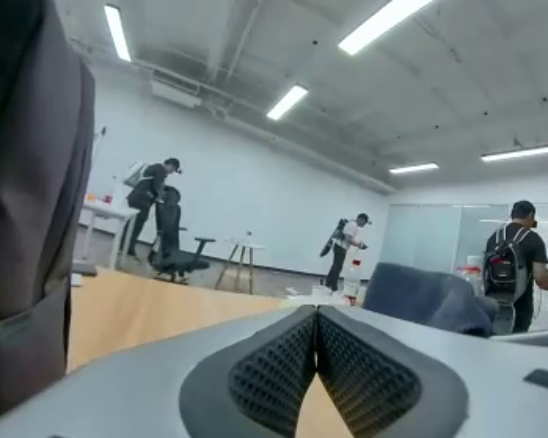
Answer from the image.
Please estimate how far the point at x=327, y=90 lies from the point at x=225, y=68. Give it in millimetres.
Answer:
about 1873 millimetres
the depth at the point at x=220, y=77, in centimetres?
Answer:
about 397 centimetres
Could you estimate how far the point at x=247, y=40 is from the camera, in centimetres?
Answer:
about 300 centimetres
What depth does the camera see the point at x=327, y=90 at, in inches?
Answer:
about 149 inches
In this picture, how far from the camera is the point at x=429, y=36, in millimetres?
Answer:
about 2003 millimetres
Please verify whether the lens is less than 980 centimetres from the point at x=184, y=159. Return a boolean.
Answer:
true
